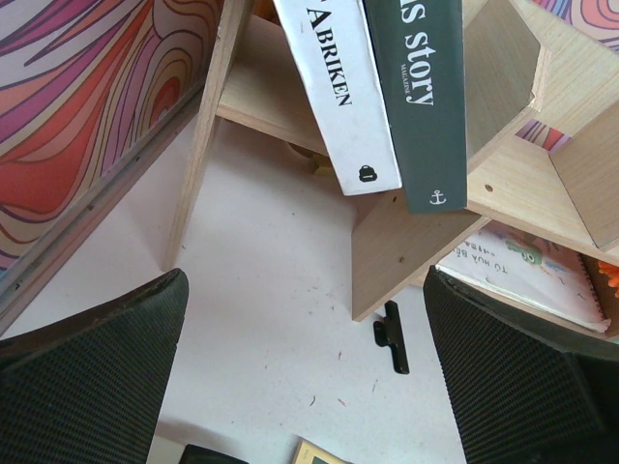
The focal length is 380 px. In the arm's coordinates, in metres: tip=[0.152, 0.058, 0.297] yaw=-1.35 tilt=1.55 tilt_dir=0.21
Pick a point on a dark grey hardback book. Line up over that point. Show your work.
Dark grey hardback book: pixel (416, 34)
Going straight down, the gripper lands at: (186, 425)
Gap right in the picture ≈ 0.025 m
Gap up in the picture ≈ 0.094 m
Picture right, in the arm's axes = (cos(yaw), sin(yaw)) = (cos(-1.35), sin(-1.35)) = (0.219, -0.976)
Picture up, in the arm's axes = (-sin(yaw), cos(yaw)) = (0.976, 0.219)
Move = gap right × picture right + gap up × picture up = 0.025 × (0.219, -0.976) + 0.094 × (0.976, 0.219) = (0.097, -0.004) m
Target = tip + move = (0.152, 0.058) + (0.097, -0.004) = (0.249, 0.054) m
Length of the move = √(0.097² + (-0.004)²) = 0.097 m
Lined up already (within 0.02 m)? 0.097 ≥ 0.02, so no
